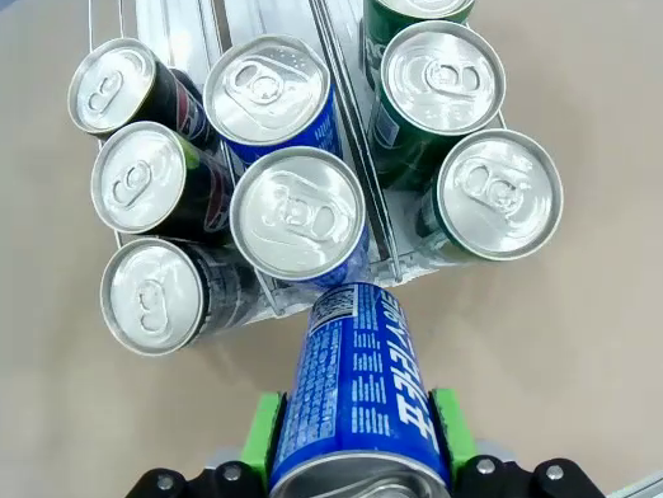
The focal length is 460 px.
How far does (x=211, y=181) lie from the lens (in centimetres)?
22.4

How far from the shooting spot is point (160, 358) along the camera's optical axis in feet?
1.047

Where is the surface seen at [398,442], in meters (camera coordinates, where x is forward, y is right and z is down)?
(0.101, 0.015, 0.046)

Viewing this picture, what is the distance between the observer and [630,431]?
0.293 metres

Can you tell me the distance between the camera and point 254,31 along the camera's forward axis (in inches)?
12.65

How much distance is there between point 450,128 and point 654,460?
13.36 inches

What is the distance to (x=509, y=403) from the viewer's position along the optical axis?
302 millimetres

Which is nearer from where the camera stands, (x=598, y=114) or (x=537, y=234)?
(x=537, y=234)

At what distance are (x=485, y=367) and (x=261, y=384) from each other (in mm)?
160

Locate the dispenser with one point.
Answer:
(333, 76)

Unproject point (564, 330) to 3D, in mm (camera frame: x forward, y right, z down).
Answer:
(301, 170, 59)

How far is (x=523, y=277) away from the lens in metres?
0.305

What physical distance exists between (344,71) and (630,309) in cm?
28.1

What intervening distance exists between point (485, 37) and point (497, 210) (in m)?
0.215

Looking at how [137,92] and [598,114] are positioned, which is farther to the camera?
[598,114]

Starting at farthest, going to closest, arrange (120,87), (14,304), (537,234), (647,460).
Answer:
1. (14,304)
2. (647,460)
3. (120,87)
4. (537,234)

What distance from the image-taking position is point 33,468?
0.323 metres

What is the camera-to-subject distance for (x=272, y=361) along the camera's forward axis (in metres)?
0.314
